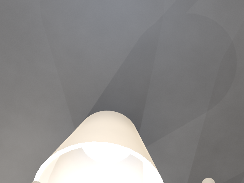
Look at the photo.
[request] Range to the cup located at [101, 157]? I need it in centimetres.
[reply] It's about 20.5 centimetres away.
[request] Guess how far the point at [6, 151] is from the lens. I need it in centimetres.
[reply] Estimated at 20.8 centimetres.
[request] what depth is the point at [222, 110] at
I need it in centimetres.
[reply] Its depth is about 19.3 centimetres.
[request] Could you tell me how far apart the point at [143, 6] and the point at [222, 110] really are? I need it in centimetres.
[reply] Looks like 12.3 centimetres.
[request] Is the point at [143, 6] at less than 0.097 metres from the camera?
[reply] No
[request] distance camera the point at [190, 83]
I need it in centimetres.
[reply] 18.5 centimetres.
